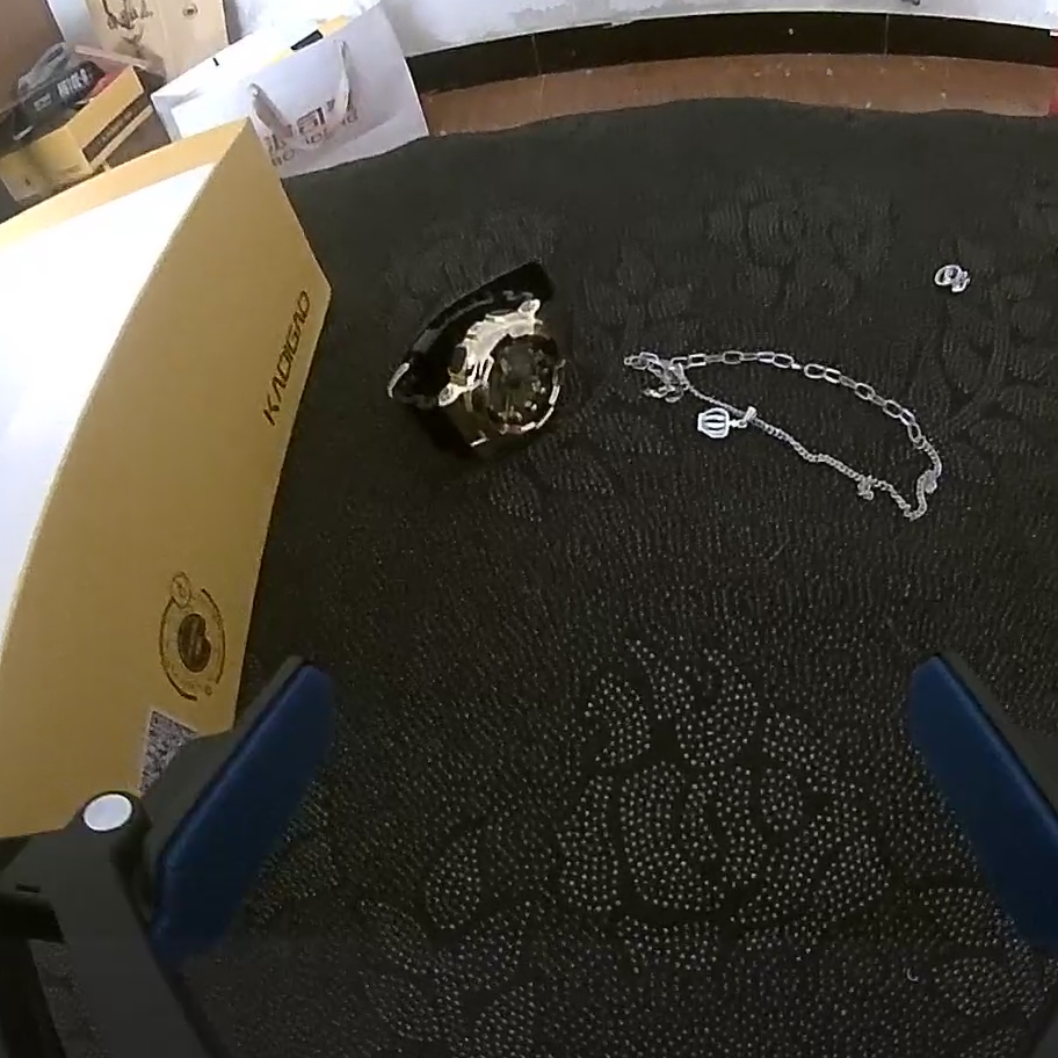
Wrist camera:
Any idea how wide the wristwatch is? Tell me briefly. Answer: The wristwatch measures 6.1 cm across.
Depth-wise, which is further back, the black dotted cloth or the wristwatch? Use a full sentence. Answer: Of the black dotted cloth and the wristwatch, the more remote from the camera is the wristwatch.
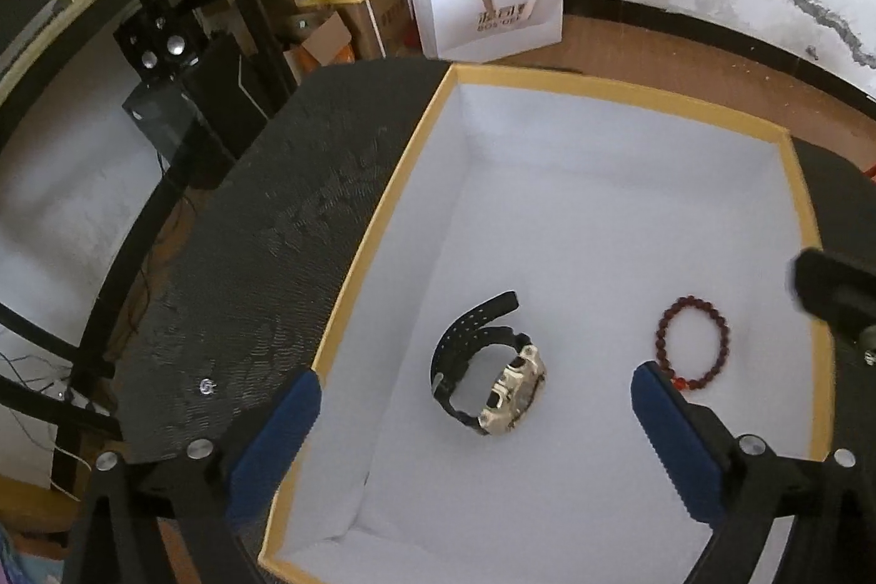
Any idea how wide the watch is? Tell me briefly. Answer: The watch measures 6.7 cm across.
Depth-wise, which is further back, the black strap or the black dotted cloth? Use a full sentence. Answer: Of the black strap and the black dotted cloth, the more remote from the camera is the black dotted cloth.
